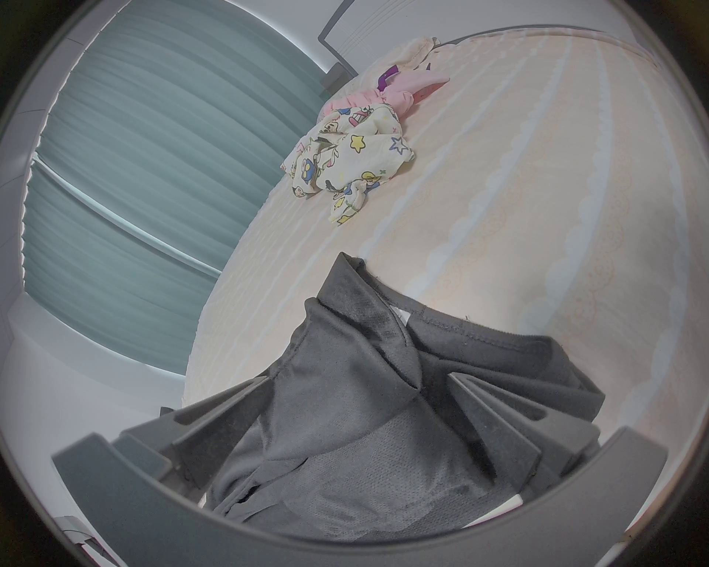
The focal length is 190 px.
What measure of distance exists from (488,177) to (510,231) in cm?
6.1

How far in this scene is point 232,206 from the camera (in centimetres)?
126.5

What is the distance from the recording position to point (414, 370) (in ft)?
0.326

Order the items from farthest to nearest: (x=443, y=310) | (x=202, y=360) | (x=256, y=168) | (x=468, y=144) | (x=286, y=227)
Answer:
(x=256, y=168), (x=202, y=360), (x=286, y=227), (x=468, y=144), (x=443, y=310)

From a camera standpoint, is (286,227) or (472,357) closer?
(472,357)

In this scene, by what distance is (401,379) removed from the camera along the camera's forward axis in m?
0.098

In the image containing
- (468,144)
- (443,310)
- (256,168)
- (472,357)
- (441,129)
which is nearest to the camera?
(472,357)

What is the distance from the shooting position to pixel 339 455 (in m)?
0.101

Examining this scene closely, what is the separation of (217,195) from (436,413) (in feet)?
5.538

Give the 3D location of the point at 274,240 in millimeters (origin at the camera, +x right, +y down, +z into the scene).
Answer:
(-204, -110, 463)

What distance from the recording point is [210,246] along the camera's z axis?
1.321 metres

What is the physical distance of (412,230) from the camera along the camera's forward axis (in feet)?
0.542

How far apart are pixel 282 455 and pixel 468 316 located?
183mm

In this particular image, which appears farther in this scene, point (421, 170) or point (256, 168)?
point (256, 168)

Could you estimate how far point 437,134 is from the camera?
198mm

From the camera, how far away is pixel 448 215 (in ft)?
0.474

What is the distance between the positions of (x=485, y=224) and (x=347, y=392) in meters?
0.151

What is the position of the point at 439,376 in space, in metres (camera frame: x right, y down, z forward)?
(0.048, 0.052, 0.096)

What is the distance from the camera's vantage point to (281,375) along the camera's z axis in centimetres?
18.2

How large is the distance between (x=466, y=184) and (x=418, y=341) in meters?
0.140

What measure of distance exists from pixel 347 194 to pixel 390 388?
0.701 feet

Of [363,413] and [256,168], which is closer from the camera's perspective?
[363,413]

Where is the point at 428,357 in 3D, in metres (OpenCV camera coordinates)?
(0.045, 0.044, 0.105)
